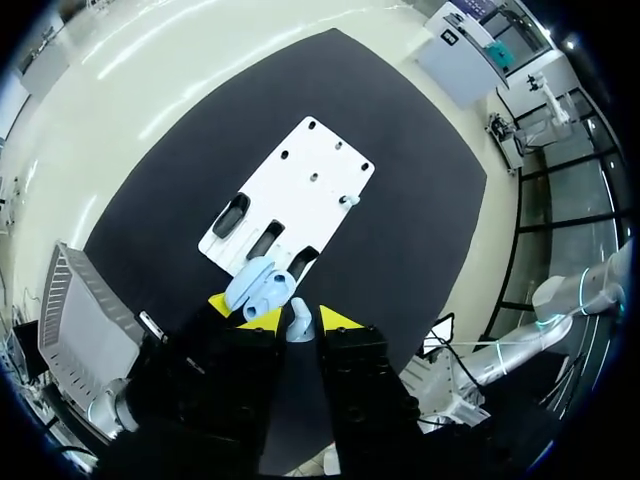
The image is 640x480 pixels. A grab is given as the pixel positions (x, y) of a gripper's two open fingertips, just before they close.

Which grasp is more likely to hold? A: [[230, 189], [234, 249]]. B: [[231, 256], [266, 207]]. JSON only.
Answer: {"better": "A", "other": "misses"}

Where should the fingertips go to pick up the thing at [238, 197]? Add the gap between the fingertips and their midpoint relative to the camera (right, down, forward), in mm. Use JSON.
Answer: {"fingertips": [[219, 206], [244, 228]], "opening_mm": 51, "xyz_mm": [-111, -24, 294]}

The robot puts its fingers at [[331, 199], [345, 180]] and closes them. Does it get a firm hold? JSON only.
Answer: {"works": false, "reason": "misses"}

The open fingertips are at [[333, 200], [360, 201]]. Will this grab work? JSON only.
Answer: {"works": true}

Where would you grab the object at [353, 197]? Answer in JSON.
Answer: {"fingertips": [[341, 211], [354, 193]]}

